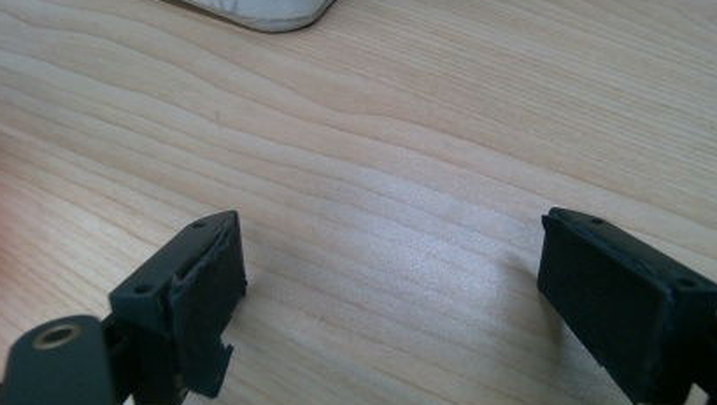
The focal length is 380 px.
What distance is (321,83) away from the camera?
0.138 metres

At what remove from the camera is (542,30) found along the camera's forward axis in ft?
0.497

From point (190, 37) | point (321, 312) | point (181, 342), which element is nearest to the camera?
point (181, 342)

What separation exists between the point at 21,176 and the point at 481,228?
14.4 cm

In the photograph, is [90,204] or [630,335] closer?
[630,335]

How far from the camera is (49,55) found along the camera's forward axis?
0.481 ft

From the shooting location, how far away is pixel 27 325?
0.099 metres

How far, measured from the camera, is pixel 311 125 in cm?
12.9

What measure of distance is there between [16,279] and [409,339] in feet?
0.355

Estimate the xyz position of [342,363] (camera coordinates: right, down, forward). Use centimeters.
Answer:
(-0.4, 4.0, 9.4)

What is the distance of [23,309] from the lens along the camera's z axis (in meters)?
0.101

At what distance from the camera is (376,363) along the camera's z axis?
9.4 centimetres

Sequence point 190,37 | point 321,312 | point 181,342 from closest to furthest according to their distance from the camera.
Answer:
point 181,342 < point 321,312 < point 190,37

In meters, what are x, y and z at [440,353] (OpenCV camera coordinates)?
(0.021, 0.038, 0.095)

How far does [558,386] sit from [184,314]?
8.6 cm

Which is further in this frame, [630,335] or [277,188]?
[277,188]

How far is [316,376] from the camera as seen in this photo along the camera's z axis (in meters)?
0.092

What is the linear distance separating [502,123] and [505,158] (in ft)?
0.047

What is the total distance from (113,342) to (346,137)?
3.43 inches

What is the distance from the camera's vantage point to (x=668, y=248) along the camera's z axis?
0.107 metres

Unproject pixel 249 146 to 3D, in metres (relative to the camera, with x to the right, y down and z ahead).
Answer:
(-0.036, -0.018, 0.125)

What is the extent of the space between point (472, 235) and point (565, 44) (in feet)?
0.307

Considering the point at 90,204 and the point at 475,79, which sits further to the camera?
the point at 475,79
